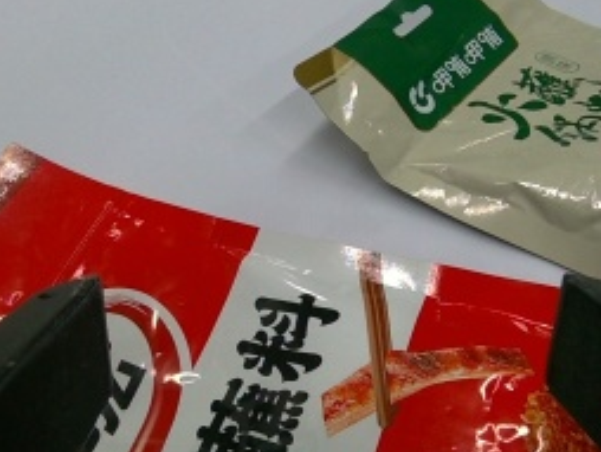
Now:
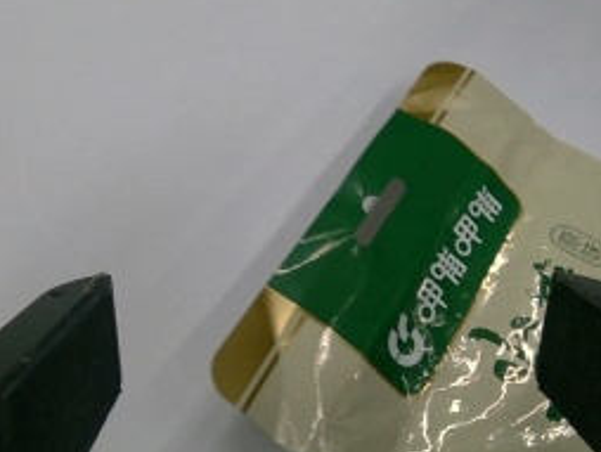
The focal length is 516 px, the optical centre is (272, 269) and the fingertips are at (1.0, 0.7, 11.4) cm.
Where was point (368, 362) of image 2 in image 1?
[395, 99]
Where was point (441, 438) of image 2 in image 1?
[441, 150]
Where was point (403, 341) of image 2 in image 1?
[420, 97]
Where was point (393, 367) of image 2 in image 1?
[411, 110]
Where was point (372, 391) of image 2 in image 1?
[395, 115]
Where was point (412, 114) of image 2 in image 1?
out of view
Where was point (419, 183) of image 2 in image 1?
[442, 12]
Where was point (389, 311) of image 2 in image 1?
[412, 77]
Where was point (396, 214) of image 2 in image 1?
[423, 26]
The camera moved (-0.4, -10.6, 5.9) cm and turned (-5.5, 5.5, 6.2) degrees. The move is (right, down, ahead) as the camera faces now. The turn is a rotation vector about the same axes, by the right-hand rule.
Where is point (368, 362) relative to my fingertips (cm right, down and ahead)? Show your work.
Match in image 1: (395, 99)
Lens distortion: small
Corrected for the turn = (395, 99) rotated by (5.5, -5.5, -6.2) degrees = (325, 35)
Parallax in y = 35 - 362 = -327 px
Pixels from centre = 35 - 269 = -234 px
Depth = (focal length × move down - pixels from centre × move ahead) / parallax = (516 × (-10.6) - (-234) × 5.9) / (-327) = (-5469.6 - (-1380.6)) / (-327) = -4089 / (-327) = 12.5 cm
Right of the camera = (x - centre x) × depth / focal length = (368 - 272) × 12.5 / 516 = 2.3 cm
Down from the camera = (y - centre y) × depth / focal length = (362 - 269) × 12.5 / 516 = 2.3 cm
From the fingertips = (right, down, depth) - fingertips = (2.3, 2.3, 12.5) - (1.0, 0.7, 11.4) = (1.3, 1.6, 1.1) cm
Would closing now pinch that exact spot? maybe
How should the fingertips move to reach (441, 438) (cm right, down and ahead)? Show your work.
Match in image 1: (441, 150)
Lens distortion: small
Corrected for the turn = (441, 150) rotated by (5.5, -5.5, -6.2) degrees = (375, 85)
Parallax in y = 85 - 438 = -353 px
Pixels from centre = 85 - 269 = -184 px
Depth = (focal length × move down - pixels from centre × move ahead) / parallax = (516 × (-10.6) - (-184) × 5.9) / (-353) = (-5469.6 - (-1085.6)) / (-353) = -4384 / (-353) = 12.4 cm
Right of the camera = (x - centre x) × depth / focal length = (441 - 272) × 12.4 / 516 = 4.1 cm
Down from the camera = (y - centre y) × depth / focal length = (438 - 269) × 12.4 / 516 = 4.1 cm
From the fingertips = (right, down, depth) - fingertips = (4.1, 4.1, 12.4) - (1.0, 0.7, 11.4) = (3.1, 3.4, 1.0) cm
Would closing now pinch that exact spot? no
